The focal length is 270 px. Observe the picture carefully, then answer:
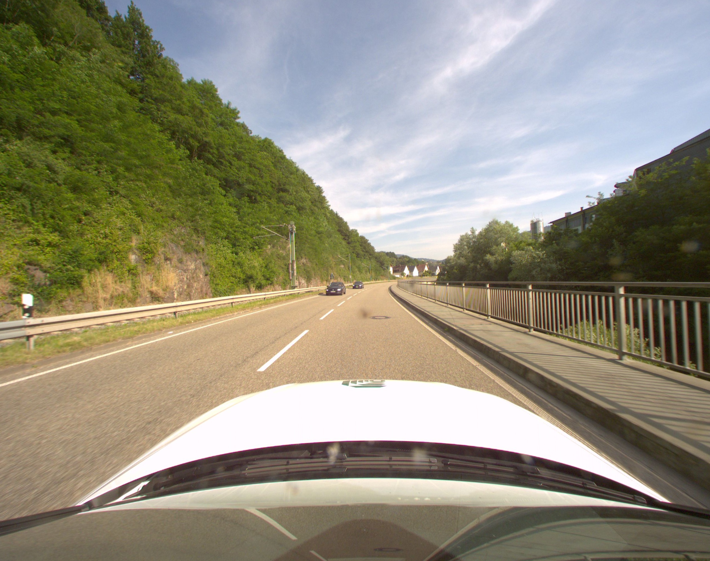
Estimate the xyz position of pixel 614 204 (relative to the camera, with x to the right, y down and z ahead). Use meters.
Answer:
(28.45, -8.24, 29.69)

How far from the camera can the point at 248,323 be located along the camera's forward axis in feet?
32.2

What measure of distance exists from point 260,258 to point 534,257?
117ft

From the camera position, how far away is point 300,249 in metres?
54.1

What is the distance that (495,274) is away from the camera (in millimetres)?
46460

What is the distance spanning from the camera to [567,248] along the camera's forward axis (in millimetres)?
29707

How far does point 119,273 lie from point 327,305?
13.0 metres

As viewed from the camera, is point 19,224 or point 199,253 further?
point 199,253

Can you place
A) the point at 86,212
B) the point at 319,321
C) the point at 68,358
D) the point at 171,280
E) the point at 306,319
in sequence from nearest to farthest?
the point at 68,358, the point at 319,321, the point at 306,319, the point at 86,212, the point at 171,280

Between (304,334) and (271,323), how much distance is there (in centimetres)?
267

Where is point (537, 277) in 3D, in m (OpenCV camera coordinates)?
(19.62, -0.15, 29.30)

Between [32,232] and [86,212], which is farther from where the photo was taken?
[86,212]

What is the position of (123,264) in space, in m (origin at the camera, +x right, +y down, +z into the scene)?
(-14.99, -0.90, 16.84)

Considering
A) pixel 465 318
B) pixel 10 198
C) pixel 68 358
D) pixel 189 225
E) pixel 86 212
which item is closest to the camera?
pixel 68 358

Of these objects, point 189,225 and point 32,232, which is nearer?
point 32,232

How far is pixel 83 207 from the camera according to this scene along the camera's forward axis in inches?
611

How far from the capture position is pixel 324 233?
74.4m

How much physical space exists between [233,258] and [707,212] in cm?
4547

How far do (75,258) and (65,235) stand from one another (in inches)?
54.2

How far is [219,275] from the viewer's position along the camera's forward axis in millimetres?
29081

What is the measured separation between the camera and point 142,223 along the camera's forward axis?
19.3 metres

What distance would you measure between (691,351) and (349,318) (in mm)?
8769

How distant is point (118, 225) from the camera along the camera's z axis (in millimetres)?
16961
